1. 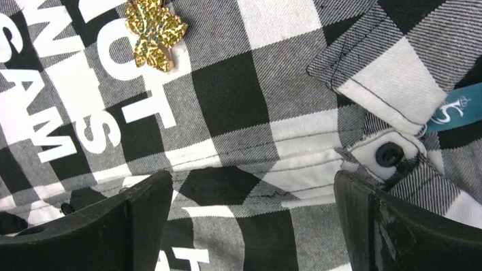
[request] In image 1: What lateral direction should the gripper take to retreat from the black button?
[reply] left
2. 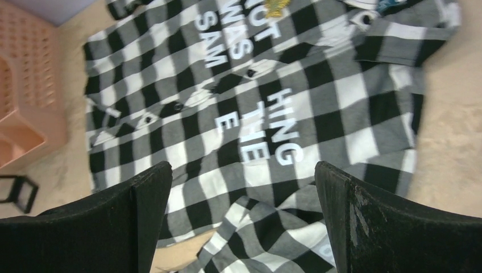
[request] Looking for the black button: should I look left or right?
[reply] right
